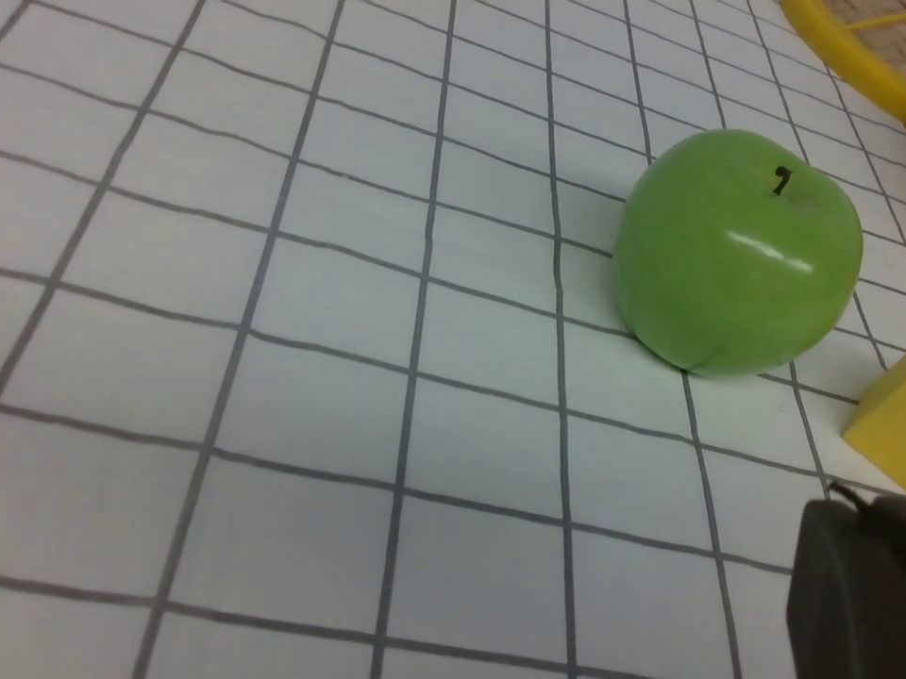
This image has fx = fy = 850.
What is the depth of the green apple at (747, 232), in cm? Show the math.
Physical size ≈ 7.8 cm
Edge pixels: (670, 362), (795, 155)
Size in pixels = √((795 − 670)² + (362 − 155)²) = 242 px
Depth = focal length × physical size ÷ size in pixels = 850 × 7.8 ÷ 242 = 27.4 cm
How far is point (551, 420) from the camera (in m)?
0.25
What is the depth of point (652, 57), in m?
0.44
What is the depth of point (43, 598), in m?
0.17
